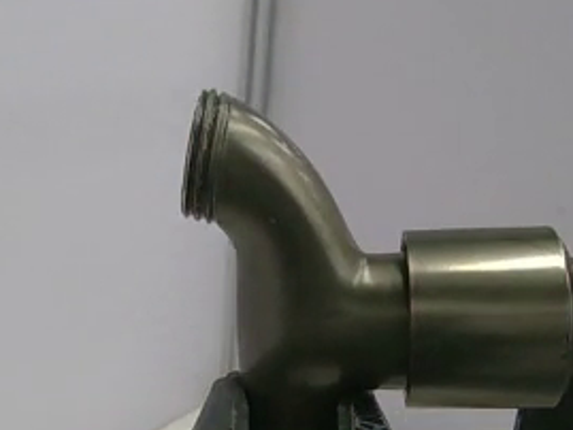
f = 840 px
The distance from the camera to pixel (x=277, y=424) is 13 cm.
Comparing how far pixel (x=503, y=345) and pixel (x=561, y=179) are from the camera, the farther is pixel (x=561, y=179).
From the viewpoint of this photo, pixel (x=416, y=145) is 89 cm away.
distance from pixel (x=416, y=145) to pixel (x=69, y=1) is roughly 37 cm
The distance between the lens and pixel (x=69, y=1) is 74 cm.
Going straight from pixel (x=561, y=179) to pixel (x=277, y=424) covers 74 cm.
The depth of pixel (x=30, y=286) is 77 cm.
